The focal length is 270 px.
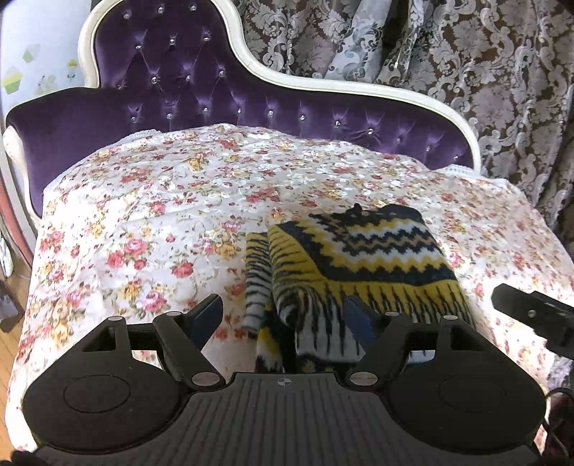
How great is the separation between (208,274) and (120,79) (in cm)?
66.1

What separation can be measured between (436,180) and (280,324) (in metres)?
0.601

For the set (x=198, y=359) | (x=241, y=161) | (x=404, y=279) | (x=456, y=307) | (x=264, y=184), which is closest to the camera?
(x=198, y=359)

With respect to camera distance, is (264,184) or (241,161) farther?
(241,161)

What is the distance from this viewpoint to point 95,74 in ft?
1.603

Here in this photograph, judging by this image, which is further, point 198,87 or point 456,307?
point 198,87

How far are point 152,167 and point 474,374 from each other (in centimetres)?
51.7

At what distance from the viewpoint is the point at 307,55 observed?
644 millimetres

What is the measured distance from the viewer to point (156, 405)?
1.87 inches

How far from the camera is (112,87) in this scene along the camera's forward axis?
53.3cm

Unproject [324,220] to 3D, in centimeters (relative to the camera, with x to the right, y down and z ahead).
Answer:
(4.9, -2.3, 31.2)

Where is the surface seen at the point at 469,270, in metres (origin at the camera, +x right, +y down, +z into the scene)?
(0.286, 0.046, 0.336)

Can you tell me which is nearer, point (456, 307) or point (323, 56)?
point (456, 307)

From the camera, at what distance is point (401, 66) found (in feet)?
1.748

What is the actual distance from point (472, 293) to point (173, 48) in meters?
0.891

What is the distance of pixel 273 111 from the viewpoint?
699mm

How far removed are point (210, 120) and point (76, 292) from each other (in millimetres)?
633

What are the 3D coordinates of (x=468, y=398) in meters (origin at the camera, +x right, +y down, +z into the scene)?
(0.045, 0.038, 0.044)

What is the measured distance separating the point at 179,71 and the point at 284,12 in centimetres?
34.6

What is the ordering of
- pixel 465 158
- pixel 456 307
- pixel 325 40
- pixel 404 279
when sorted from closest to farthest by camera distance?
1. pixel 456 307
2. pixel 404 279
3. pixel 325 40
4. pixel 465 158

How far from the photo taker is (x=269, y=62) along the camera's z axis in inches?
26.08

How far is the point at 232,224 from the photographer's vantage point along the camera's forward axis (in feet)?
1.119

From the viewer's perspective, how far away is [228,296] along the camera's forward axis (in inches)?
10.19
